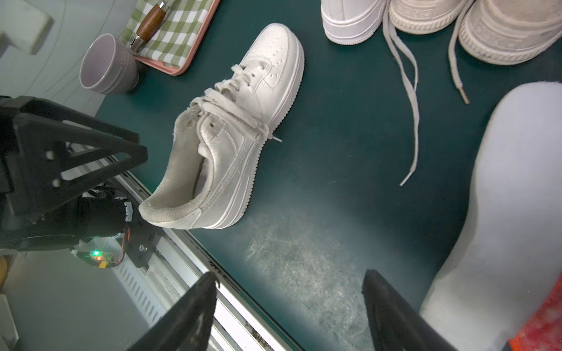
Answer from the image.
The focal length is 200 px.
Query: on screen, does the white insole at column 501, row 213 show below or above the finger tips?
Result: Above
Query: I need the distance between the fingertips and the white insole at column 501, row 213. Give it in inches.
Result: Approximately 8 inches
